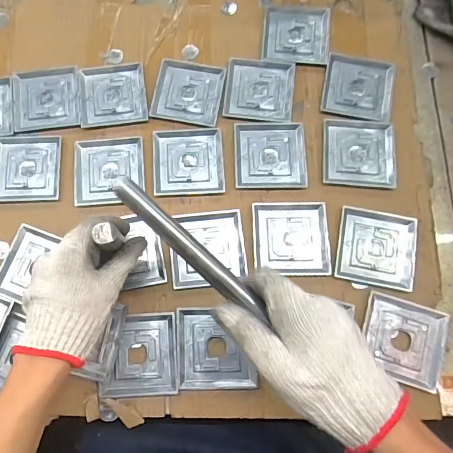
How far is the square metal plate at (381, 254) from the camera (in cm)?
47.9
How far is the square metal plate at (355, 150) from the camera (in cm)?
51.0
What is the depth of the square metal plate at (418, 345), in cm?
45.3
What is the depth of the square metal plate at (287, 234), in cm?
48.6
